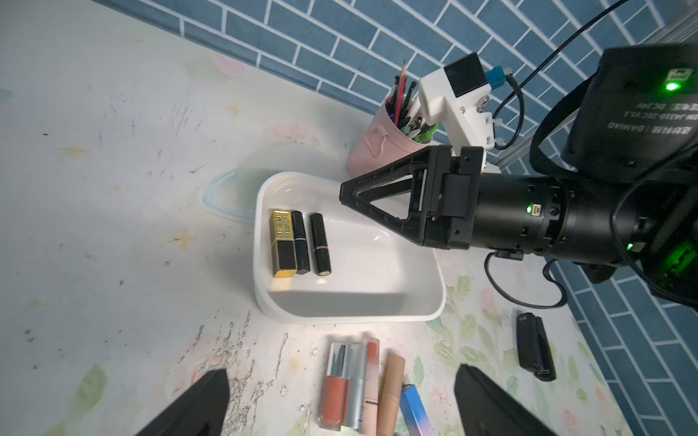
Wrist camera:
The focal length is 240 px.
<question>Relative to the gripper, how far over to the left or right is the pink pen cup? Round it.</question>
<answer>Right: 0.06 m.</answer>
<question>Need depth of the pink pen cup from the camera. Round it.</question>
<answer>0.37 m.</answer>
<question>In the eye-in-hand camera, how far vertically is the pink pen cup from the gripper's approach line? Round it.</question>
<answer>Up: 0.03 m.</answer>
